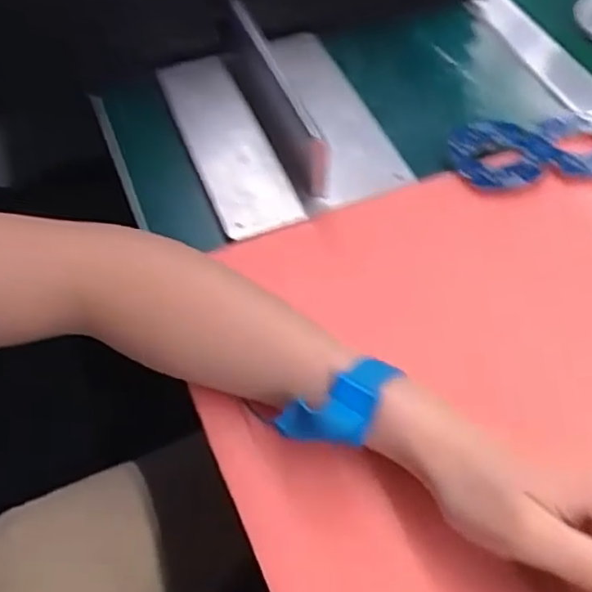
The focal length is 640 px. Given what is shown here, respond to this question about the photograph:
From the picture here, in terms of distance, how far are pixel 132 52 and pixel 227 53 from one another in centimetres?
8.4

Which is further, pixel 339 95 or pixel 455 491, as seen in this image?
pixel 339 95

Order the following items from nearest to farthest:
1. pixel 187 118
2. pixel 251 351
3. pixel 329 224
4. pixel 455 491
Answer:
pixel 455 491
pixel 251 351
pixel 329 224
pixel 187 118

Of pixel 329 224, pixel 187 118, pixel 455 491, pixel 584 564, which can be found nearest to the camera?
pixel 584 564

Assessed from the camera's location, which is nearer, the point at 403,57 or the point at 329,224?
the point at 329,224

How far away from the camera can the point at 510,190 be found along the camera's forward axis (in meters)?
0.445

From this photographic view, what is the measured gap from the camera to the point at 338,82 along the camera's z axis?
52.0 centimetres

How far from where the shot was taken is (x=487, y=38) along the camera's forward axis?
56.6cm

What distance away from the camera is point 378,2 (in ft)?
1.830

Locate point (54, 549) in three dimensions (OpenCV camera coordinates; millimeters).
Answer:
(-202, 213, 539)

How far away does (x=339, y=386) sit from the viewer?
306 mm

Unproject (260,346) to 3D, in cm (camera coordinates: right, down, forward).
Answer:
(-1.9, 2.7, 33.9)

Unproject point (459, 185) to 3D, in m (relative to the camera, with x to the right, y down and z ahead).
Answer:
(0.114, -0.077, 0.447)

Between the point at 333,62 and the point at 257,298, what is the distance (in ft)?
0.887

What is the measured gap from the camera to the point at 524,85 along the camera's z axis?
0.542m

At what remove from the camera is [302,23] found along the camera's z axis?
551mm

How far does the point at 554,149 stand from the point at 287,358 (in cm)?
26.6

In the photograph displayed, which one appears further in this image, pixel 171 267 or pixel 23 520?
pixel 23 520

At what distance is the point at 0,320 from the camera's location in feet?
1.110

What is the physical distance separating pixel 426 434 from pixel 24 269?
0.726 ft

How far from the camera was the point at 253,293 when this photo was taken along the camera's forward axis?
34.7 centimetres

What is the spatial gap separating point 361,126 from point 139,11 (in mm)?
184

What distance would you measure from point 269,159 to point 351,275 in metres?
0.110
